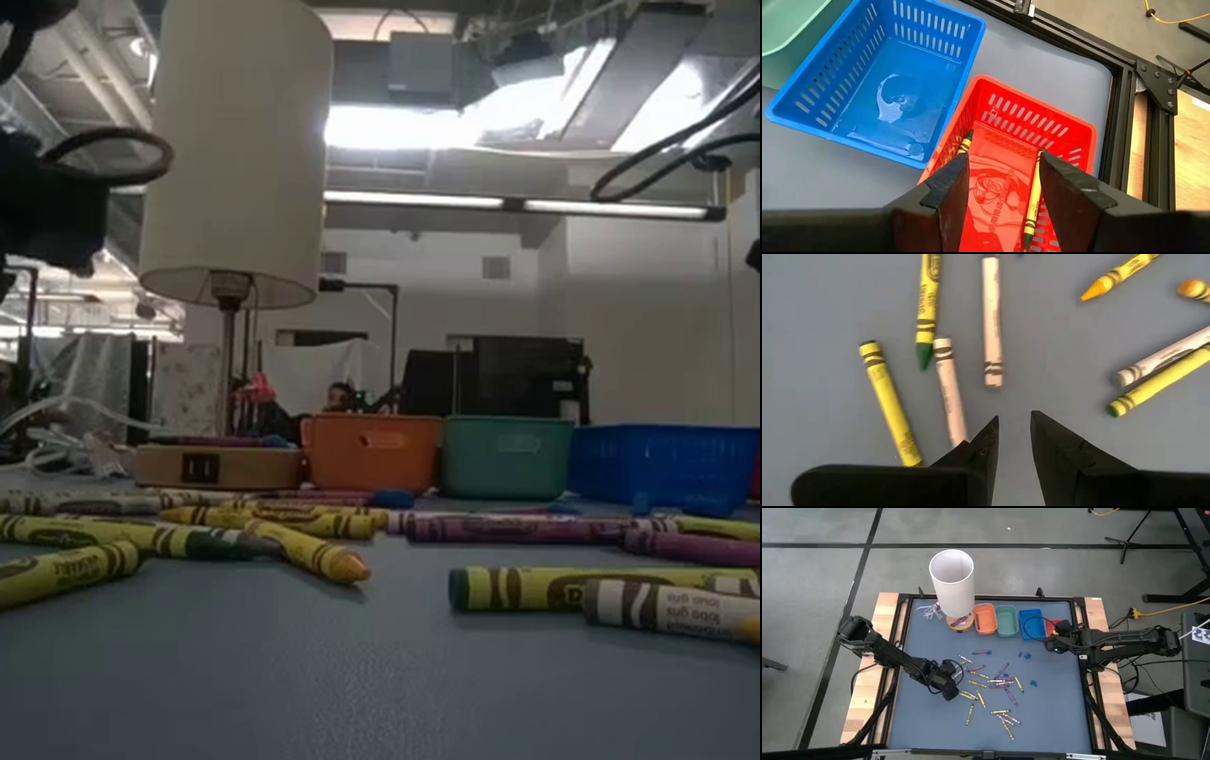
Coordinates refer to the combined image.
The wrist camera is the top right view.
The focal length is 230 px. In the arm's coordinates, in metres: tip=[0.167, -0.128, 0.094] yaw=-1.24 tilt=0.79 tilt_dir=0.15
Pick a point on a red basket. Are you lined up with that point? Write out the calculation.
Red basket: pixel (1004, 175)
Where the gripper would land, going straight down: (976, 192)
Offset right in the picture ≈ 0.027 m
Offset up in the picture ≈ 0.016 m
Picture right, in the arm's axes = (cos(yaw), sin(yaw)) = (cos(-1.24), sin(-1.24)) = (0.325, -0.946)
Picture up, in the arm's axes = (-sin(yaw), cos(yaw)) = (0.946, 0.325)
Move = offset right × picture right + offset up × picture up = 0.027 × (0.325, -0.946) + 0.016 × (0.946, 0.325) = (0.024, -0.020) m
Target = tip + move = (0.167, -0.128) + (0.024, -0.020) = (0.191, -0.148) m
Length of the move = √(0.024² + (-0.020)²) = 0.031 m
Lined up (within 0.02 m)? 0.031 ≥ 0.02, so no
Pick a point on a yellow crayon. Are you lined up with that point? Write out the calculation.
Yellow crayon: pixel (1031, 203)
Where the gripper would land, going straight down: (976, 192)
Offset right in the picture ≈ 0.050 m
Offset up in the picture ≈ -0.009 m
Picture right, in the arm's axes = (cos(yaw), sin(yaw)) = (cos(-1.24), sin(-1.24)) = (0.325, -0.946)
Picture up, in the arm's axes = (-sin(yaw), cos(yaw)) = (0.946, 0.325)
Move = offset right × picture right + offset up × picture up = 0.050 × (0.325, -0.946) + (-0.009) × (0.946, 0.325) = (0.008, -0.050) m
Target = tip + move = (0.167, -0.128) + (0.008, -0.050) = (0.175, -0.178) m
Length of the move = √(0.008² + (-0.050)²) = 0.051 m
Lined up (within 0.02 m)? 0.051 ≥ 0.02, so no
